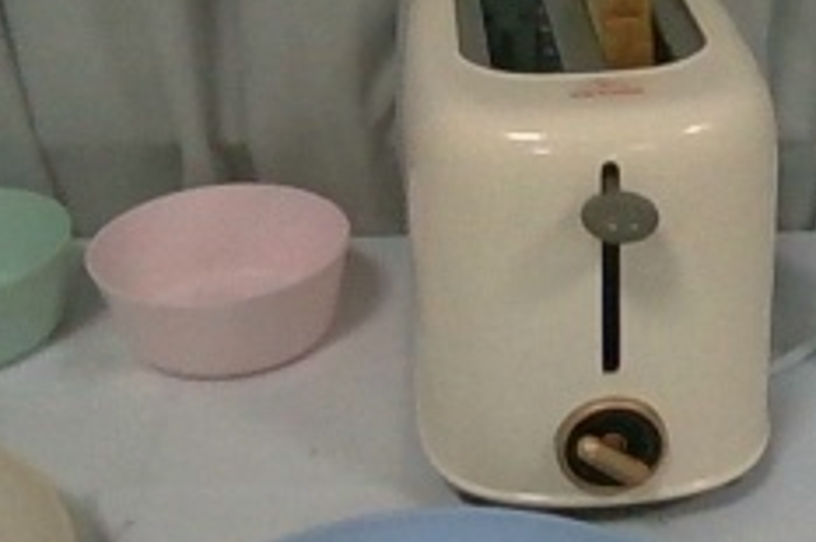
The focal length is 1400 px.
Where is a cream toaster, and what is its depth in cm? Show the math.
Position in the image: (593, 208)
Opposite edges: (410, 234), (771, 217)
Size in pixels = sqrt((771 - 410)^2 + (234 - 217)^2) = 361 px
True size: about 12.4 cm
Depth = focal length * true size / size in pixels = 1400 * 12.4 / 361 = 48.1 cm
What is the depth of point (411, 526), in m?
0.48
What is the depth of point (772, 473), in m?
0.55
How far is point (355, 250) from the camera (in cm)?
70.9
